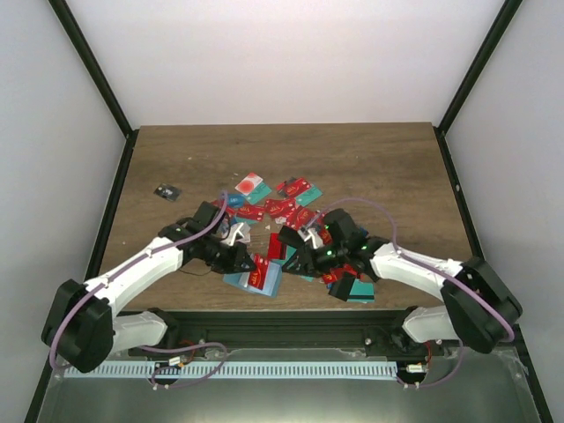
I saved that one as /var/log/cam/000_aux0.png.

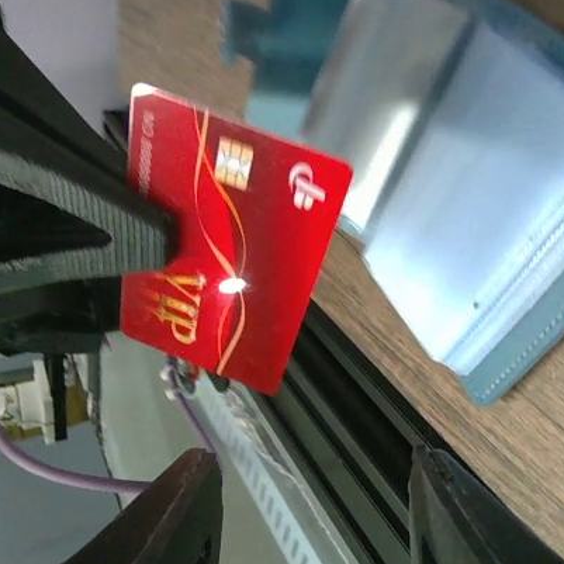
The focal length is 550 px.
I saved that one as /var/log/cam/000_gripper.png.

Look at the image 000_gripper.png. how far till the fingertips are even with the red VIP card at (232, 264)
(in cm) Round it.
6 cm

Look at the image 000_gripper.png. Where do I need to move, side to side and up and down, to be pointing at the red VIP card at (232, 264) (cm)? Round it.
Left 2 cm, up 1 cm

